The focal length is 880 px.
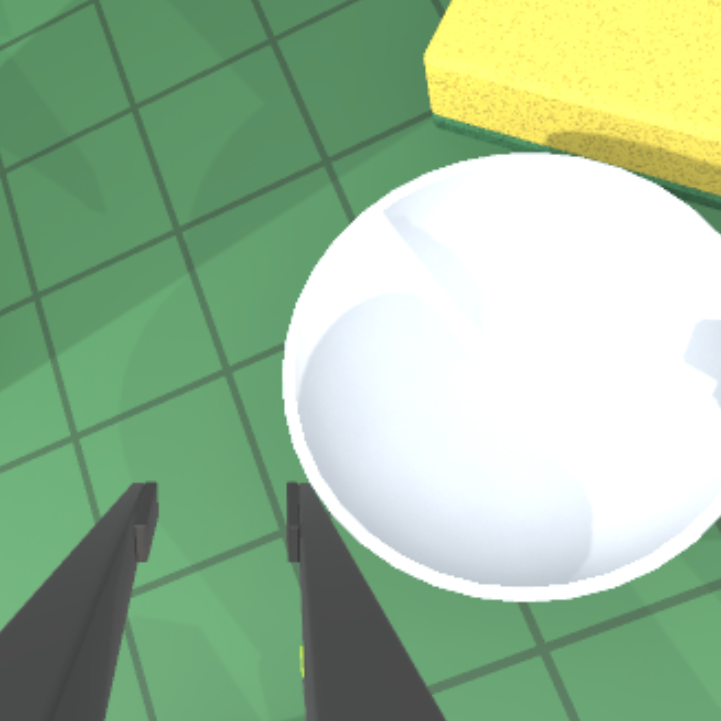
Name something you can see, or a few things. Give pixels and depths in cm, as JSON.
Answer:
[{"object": "sponge", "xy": [649, 40], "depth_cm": 22.5}, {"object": "bowl", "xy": [528, 378], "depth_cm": 23.1}]

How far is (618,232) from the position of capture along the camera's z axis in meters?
0.228

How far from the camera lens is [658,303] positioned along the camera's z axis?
0.226 m

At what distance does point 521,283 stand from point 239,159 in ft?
0.314

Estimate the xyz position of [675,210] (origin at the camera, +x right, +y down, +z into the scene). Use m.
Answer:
(0.072, -0.034, 0.215)

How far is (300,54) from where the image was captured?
281 millimetres

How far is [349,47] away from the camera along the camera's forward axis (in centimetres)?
27.8

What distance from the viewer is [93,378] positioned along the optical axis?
256 mm

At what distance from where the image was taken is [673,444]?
215mm

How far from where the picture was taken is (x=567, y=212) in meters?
0.232

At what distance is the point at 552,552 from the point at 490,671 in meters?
0.034

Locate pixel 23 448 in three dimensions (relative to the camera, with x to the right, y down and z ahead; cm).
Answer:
(-10.1, 2.6, 25.2)

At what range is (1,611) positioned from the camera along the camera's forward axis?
23.7 cm
